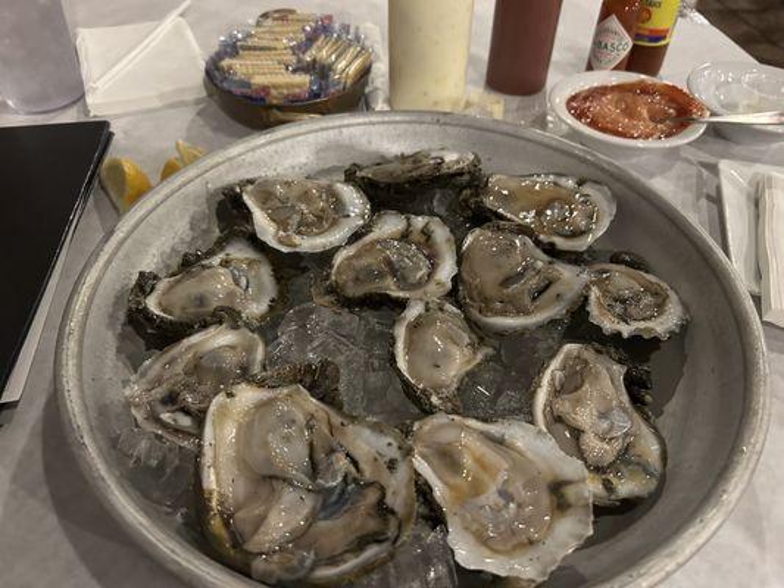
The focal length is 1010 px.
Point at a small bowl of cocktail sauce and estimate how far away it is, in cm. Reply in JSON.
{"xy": [625, 112], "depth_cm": 67.7}
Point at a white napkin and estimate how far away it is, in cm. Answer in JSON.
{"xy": [144, 74], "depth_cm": 73.2}
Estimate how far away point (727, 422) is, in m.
0.482
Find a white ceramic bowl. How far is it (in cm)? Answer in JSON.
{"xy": [603, 137], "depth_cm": 65.2}
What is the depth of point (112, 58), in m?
0.742
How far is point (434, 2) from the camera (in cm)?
64.7
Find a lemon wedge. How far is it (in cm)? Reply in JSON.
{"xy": [124, 181], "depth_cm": 61.0}
